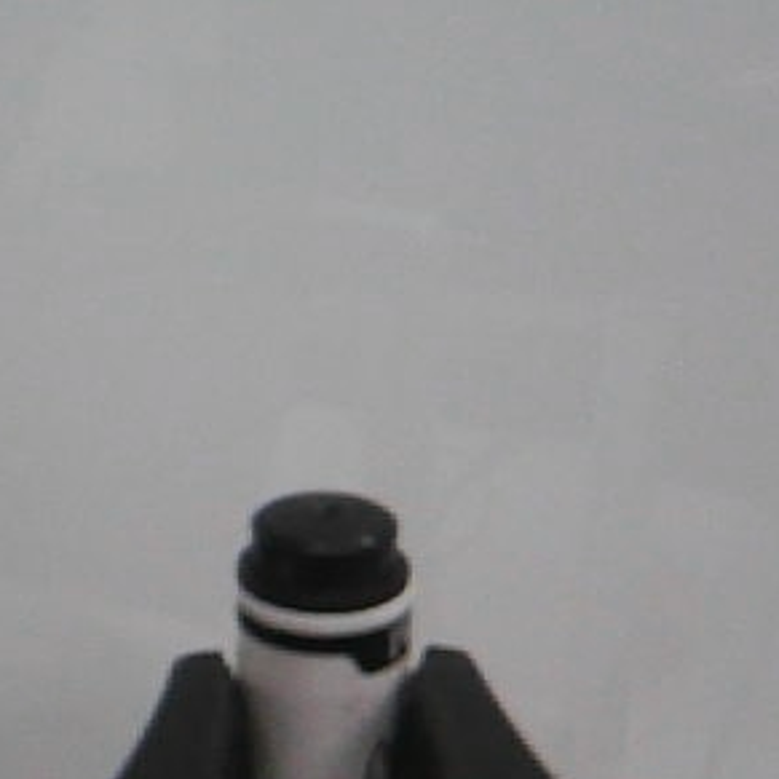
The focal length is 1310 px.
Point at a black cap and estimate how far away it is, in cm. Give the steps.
Pixel: (322, 555)
Endpoints: (244, 552), (400, 552)
Apparent span = 400 - 244 = 156 px
Actual span ≈ 1.3 cm
Distance from the camera = focal length × actual span / apparent span = 1310 × 1.3 / 156 = 10.9 cm
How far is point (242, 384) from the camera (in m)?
0.248
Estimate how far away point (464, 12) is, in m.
0.229
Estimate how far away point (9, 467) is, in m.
0.268
